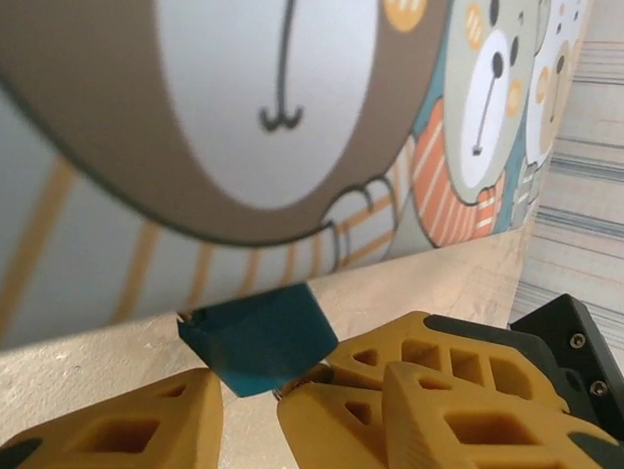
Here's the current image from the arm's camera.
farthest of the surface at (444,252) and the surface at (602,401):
the surface at (444,252)
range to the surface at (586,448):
6.1 cm
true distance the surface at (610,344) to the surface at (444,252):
45.7 cm
